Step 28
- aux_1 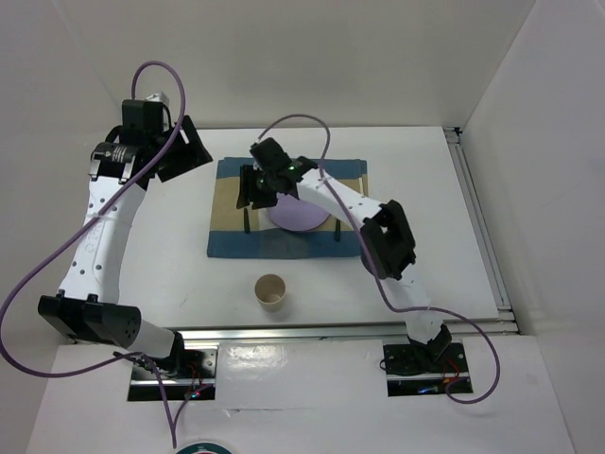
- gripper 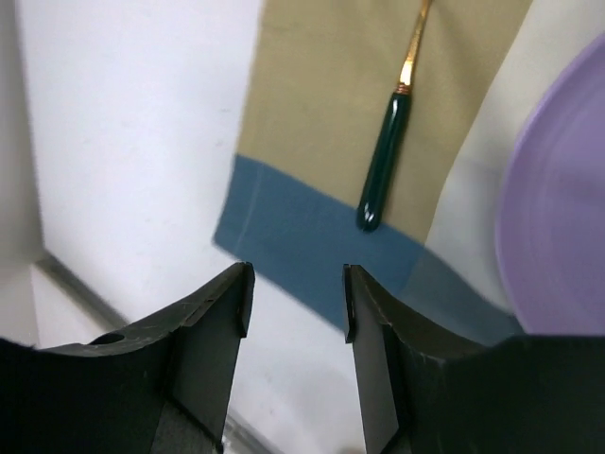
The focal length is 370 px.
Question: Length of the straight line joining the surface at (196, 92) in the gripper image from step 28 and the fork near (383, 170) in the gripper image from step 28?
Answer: roughly 15.9 centimetres

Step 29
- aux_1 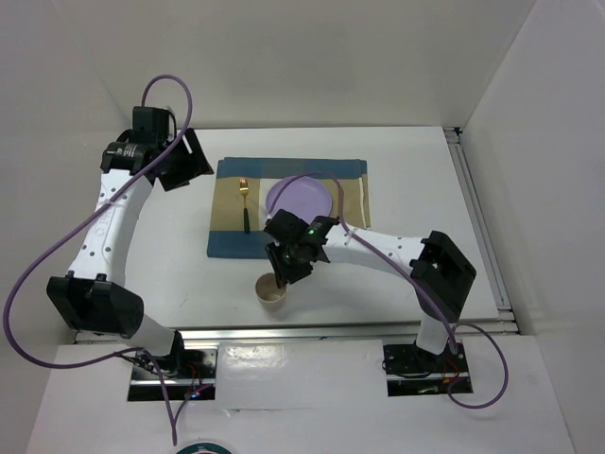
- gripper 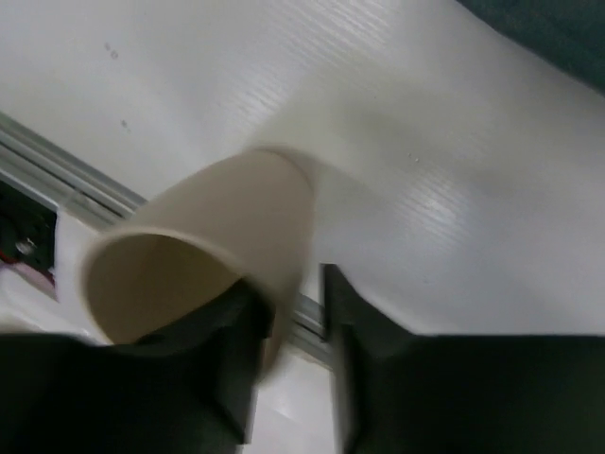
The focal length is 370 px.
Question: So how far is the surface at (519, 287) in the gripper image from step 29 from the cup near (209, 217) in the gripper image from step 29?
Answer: roughly 17.2 centimetres

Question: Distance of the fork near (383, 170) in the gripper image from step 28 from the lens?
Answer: roughly 20.9 centimetres

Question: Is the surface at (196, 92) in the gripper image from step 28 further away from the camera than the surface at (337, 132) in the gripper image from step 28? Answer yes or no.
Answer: yes

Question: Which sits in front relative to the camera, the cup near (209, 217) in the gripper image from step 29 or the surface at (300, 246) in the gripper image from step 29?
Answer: the cup near (209, 217) in the gripper image from step 29

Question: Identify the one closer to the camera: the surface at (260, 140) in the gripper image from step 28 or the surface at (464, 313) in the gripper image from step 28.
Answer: the surface at (464, 313) in the gripper image from step 28

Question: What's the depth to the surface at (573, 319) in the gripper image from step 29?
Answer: roughly 20.3 centimetres

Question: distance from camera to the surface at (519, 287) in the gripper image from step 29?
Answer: roughly 20.3 centimetres

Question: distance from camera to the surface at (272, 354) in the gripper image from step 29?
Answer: roughly 13.5 centimetres

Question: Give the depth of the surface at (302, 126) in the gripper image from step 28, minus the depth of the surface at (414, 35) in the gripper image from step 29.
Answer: 7.9 centimetres

